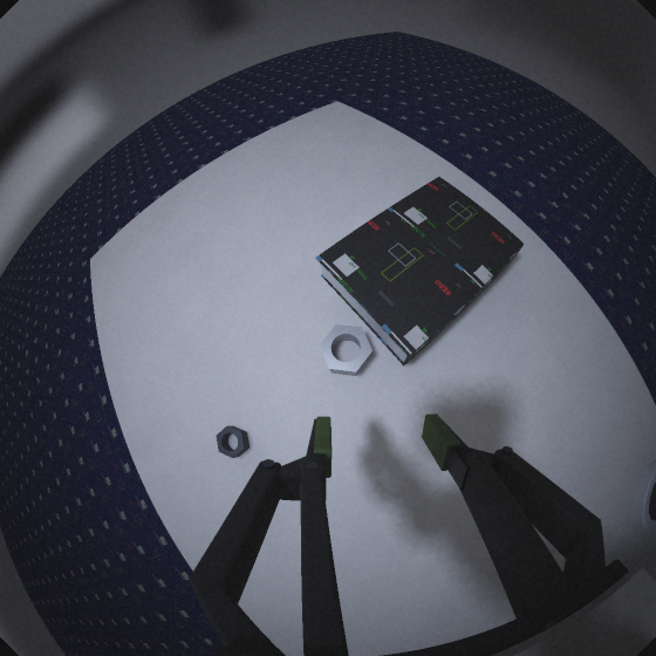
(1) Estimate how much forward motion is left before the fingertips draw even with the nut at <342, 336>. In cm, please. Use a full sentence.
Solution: Looking down the gripper's axis, the fingertips are behind the nut at <342, 336> by 11.5 centimetres.
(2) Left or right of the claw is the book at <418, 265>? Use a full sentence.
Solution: Relative to the gripper, the book at <418, 265> is on the right.
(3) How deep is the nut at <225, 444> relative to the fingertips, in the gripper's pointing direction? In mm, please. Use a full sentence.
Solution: Depth-wise, along the approach, the nut at <225, 444> lies in front of the fingers by 87 millimetres.
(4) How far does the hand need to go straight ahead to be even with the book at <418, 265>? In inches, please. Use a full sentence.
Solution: Ignoring sideways offset, the book at <418, 265> is ahead of the fingertips along the approach axis by 4.6 inches.
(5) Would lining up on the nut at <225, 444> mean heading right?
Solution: no
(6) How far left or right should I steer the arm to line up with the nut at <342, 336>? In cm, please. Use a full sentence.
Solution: The lateral move that lines the hand up with the nut at <342, 336> is 1.2 centimetres to the left.
